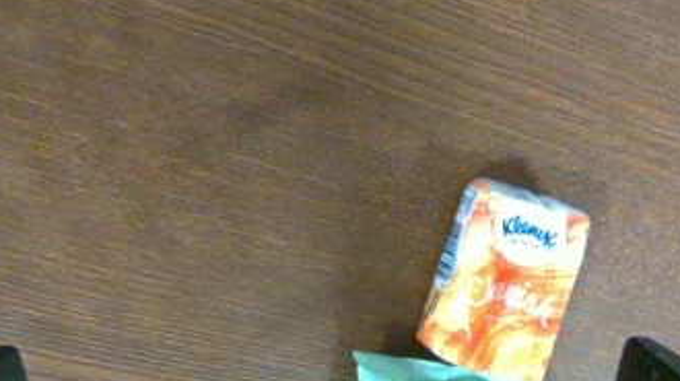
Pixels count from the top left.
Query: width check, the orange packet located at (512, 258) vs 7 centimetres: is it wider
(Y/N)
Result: N
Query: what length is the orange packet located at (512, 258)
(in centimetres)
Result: ~7.7 centimetres
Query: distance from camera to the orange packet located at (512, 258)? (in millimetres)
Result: ~280 millimetres
